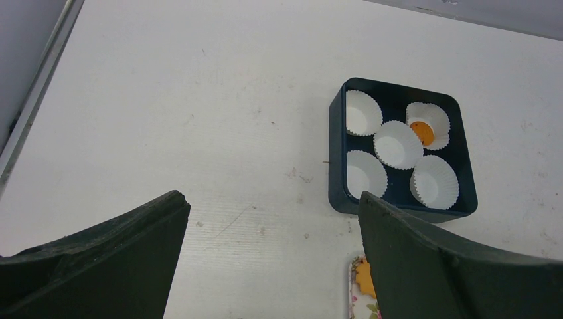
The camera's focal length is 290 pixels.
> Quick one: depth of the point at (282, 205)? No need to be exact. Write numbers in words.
Thirty-eight centimetres.
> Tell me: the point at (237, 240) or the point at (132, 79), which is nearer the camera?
The point at (237, 240).
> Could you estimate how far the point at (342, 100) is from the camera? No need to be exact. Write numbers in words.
Forty centimetres.
